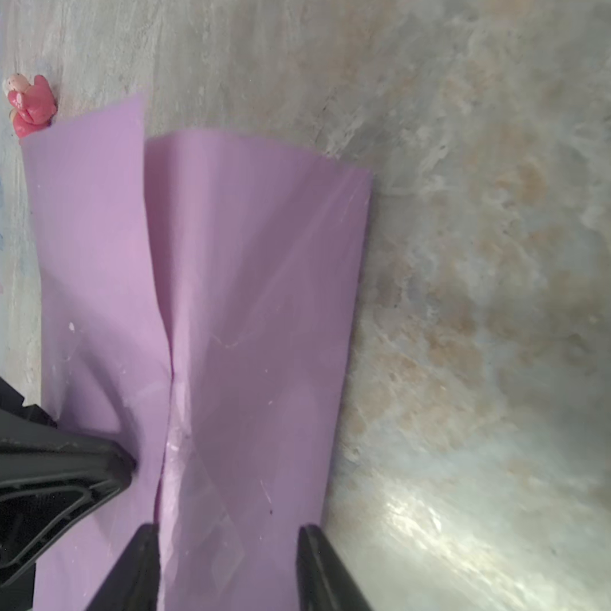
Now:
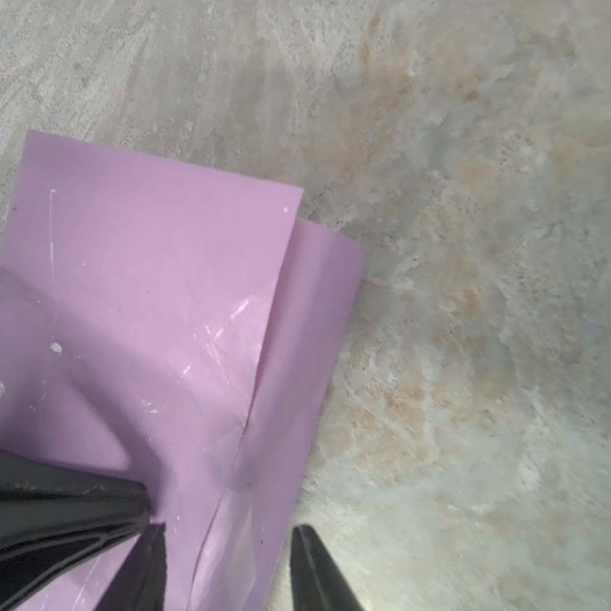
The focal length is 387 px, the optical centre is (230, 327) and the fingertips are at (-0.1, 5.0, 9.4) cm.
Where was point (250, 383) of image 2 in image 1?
[161, 325]
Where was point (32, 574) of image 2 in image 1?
[46, 522]
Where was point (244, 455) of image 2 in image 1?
[178, 407]
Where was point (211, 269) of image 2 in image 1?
[113, 213]
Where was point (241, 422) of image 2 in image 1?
[167, 370]
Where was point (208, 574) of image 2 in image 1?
[169, 533]
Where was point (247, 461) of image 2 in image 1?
[182, 415]
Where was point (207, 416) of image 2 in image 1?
[145, 368]
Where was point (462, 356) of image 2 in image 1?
[526, 262]
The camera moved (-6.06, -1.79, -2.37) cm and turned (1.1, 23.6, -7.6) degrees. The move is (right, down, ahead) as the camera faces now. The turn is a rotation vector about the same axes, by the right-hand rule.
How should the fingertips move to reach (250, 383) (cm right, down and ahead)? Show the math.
In image 1: (161, 325)
Lens distortion: small
With the camera's turn undone = (161, 325) rotated by (-1.1, -23.6, 7.6) degrees = (-27, 310)
Shift in x = -27 - 250 = -277 px
Pixels from centre = -27 - 230 = -257 px
Depth = (focal length × move right - pixels from centre × move ahead) / shift = (387 × (-6.06) - (-257) × (-2.37)) / (-277) = (-2345.22 - 609.09) / (-277) = -2954.31 / (-277) = 10.7 cm
Right of the camera = (x - centre x) × depth / focal length = (250 - 230) × 10.7 / 387 = 0.6 cm
Down from the camera = (y - centre y) × depth / focal length = (383 - 327) × 10.7 / 387 = 1.5 cm
Offset = (right, down, depth) - fingertips = (0.6, 1.5, 10.7) - (-0.1, 5.0, 9.4) = (0.7, -3.5, 1.3) cm
Between the fingers? no
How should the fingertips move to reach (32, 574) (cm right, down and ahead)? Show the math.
In image 1: (46, 522)
Lens distortion: small
With the camera's turn undone = (46, 522) rotated by (-1.1, -23.6, 7.6) degrees = (-262, 562)
Shift in x = -262 - 32 = -294 px
Pixels from centre = -262 - 230 = -492 px
Depth = (focal length × move right - pixels from centre × move ahead) / shift = (387 × (-6.06) - (-492) × (-2.37)) / (-294) = (-2345.22 - 1166.04) / (-294) = -3511.26 / (-294) = 11.9 cm
Right of the camera ≈ -6.0 cm
Down from the camera ≈ 7.1 cm
Offset = (right, down, depth) - fingertips = (-6.0, 7.1, 11.9) - (-0.1, 5.0, 9.4) = (-5.9, 2.1, 2.5) cm
Between the fingers? no
